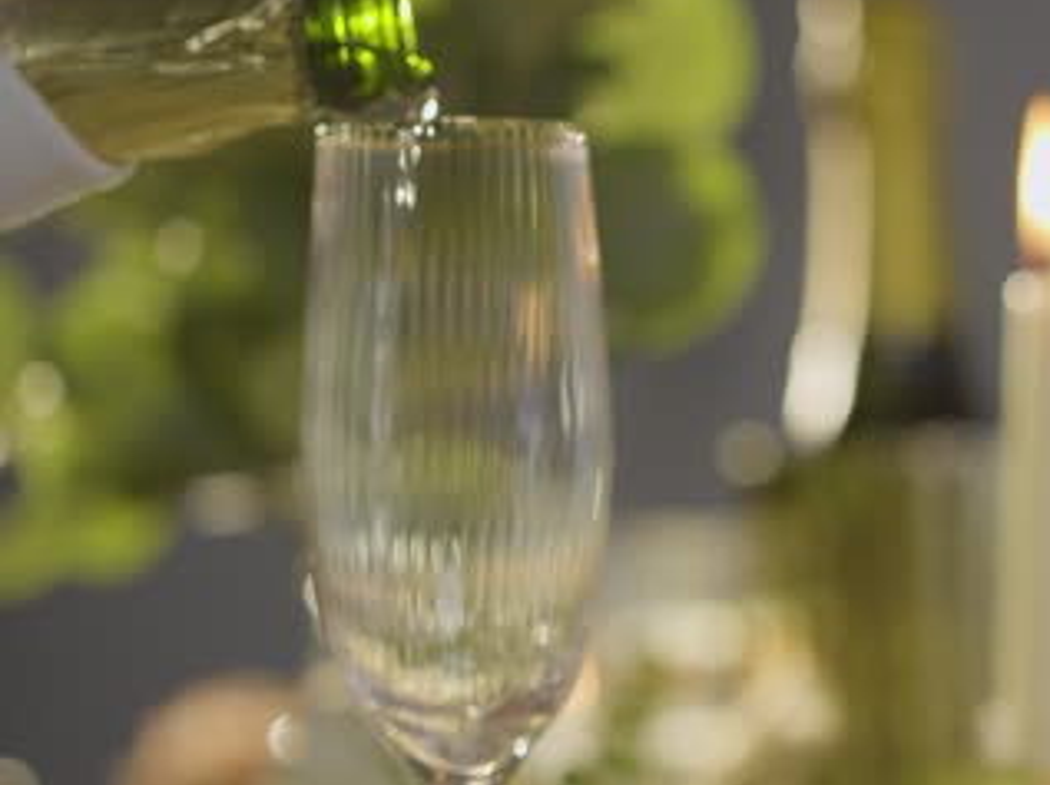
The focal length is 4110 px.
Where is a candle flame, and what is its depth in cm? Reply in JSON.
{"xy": [1048, 187], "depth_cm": 84.7}
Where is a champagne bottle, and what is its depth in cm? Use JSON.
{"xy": [872, 220], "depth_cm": 113.8}
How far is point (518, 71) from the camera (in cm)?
96.5
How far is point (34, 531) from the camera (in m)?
1.053
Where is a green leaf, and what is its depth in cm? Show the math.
Location: (674, 240)
Endpoints: (667, 349), (680, 150)
Apparent size = √((680 - 667)² + (349 - 150)²) = 199 px
True size ≈ 5.0 cm
Distance = focal length × true size / apparent size = 4110 × 5.0 / 199 = 103.3 cm
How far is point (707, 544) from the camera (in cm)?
127.6
